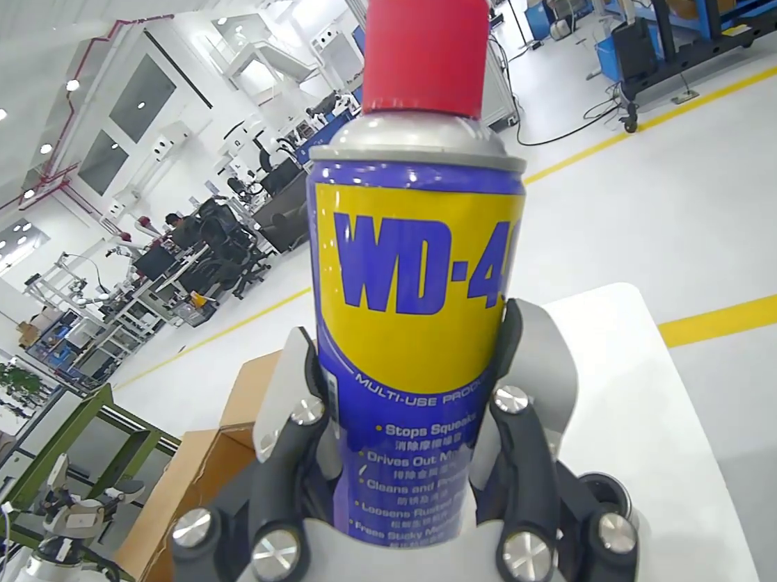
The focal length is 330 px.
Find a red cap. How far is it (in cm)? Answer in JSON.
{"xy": [426, 31], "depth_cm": 7.1}
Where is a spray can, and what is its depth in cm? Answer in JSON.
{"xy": [414, 195], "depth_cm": 7.1}
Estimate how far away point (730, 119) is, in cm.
150.4
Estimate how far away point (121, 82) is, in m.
4.787
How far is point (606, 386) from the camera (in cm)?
40.6
